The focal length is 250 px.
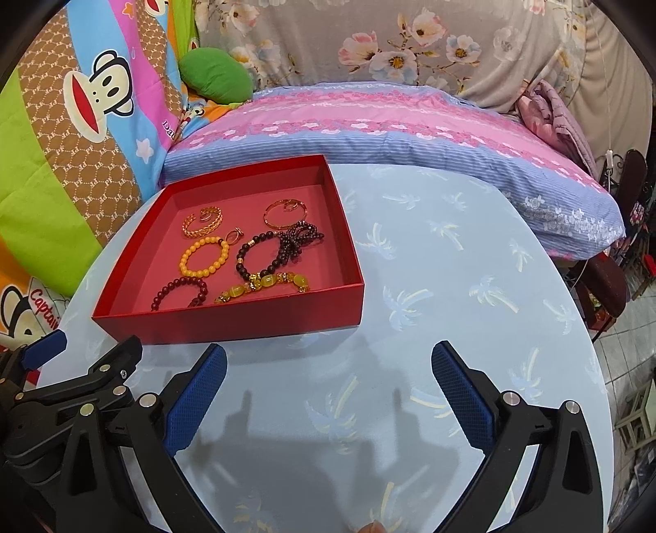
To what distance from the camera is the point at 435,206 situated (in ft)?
1.008

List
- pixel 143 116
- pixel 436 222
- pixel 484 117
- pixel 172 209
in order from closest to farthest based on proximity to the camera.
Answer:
pixel 436 222 → pixel 172 209 → pixel 143 116 → pixel 484 117

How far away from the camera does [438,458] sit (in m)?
0.125

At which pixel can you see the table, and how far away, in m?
(451,287), 0.219 m

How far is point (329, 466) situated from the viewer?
12.9 cm

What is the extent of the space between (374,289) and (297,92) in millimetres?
962

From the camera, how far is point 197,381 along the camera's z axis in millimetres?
75

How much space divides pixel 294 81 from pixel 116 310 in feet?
3.949

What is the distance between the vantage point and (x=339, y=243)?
254 millimetres

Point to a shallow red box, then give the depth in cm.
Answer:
(229, 326), 17.5 cm

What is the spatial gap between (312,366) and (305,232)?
154 millimetres

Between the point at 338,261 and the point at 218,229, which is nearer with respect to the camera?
the point at 338,261

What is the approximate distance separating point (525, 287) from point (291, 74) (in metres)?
1.230

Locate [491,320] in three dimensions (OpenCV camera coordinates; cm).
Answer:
(14.5, 3.9, 19.1)

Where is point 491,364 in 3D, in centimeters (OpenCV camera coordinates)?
(13.0, 7.1, 16.5)

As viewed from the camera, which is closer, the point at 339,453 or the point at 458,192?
the point at 339,453

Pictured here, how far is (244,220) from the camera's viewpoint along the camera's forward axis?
305 millimetres

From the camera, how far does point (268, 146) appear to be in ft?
1.426

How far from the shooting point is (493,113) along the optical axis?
776 millimetres
